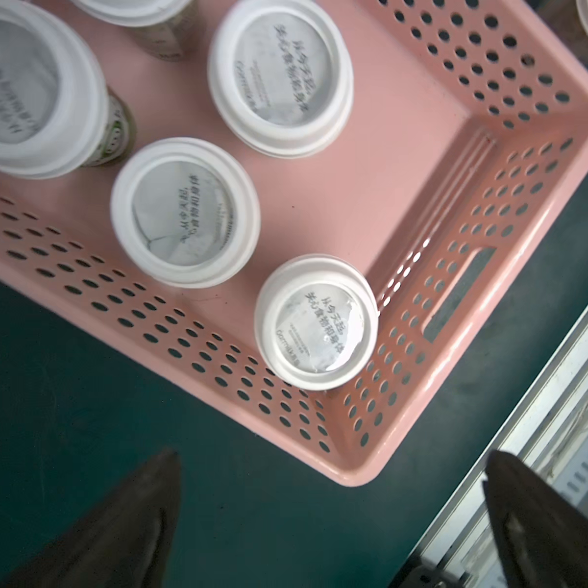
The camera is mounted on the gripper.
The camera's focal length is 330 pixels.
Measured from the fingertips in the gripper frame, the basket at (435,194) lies 7.8 cm to the right, 3.2 cm up and 19.3 cm forward.
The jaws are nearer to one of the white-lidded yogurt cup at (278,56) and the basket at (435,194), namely the white-lidded yogurt cup.
